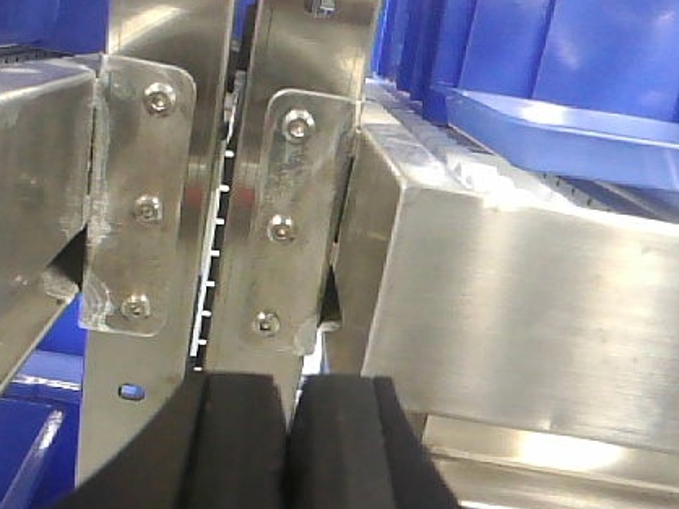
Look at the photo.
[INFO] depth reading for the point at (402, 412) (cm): 10.6
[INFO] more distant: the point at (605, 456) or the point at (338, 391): point at (605, 456)
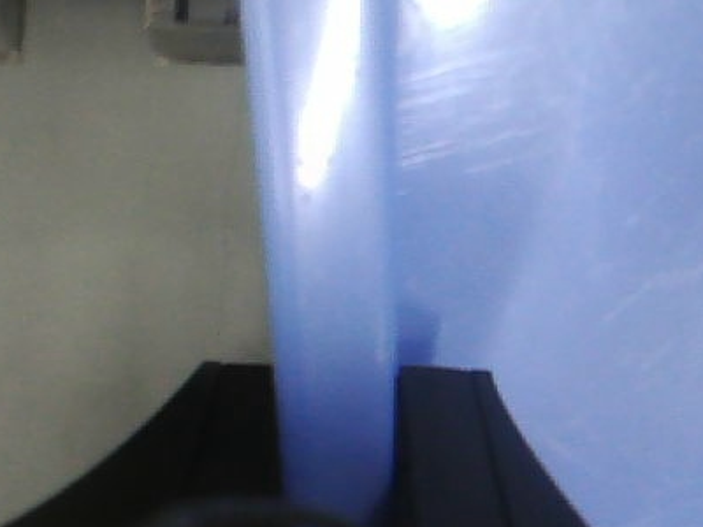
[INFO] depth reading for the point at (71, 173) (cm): 99.7
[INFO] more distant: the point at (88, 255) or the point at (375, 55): point at (88, 255)
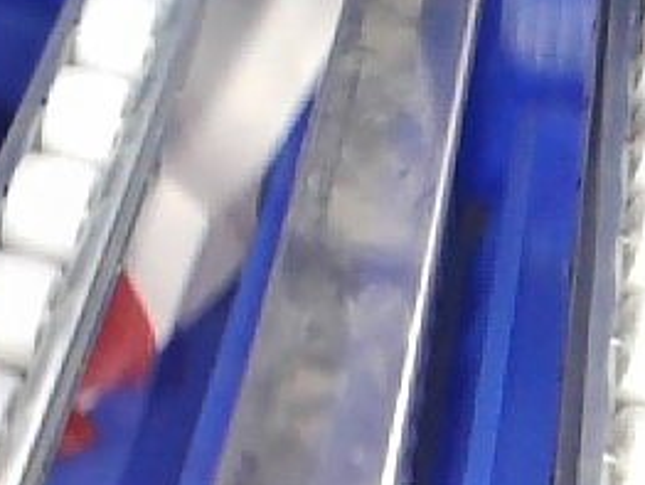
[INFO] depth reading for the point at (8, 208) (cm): 33.1
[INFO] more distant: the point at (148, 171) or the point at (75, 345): point at (148, 171)
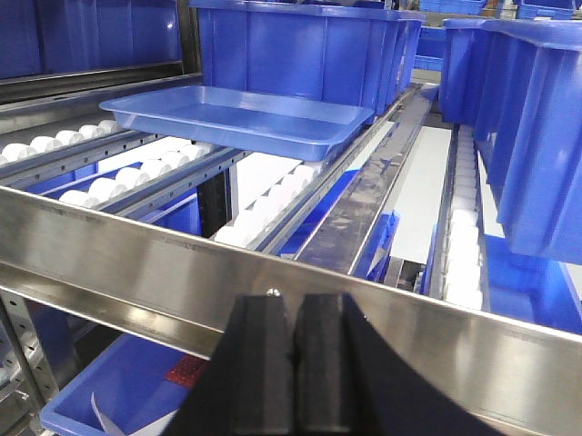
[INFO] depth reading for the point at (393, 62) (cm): 78.0
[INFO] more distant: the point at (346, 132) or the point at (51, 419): point at (51, 419)
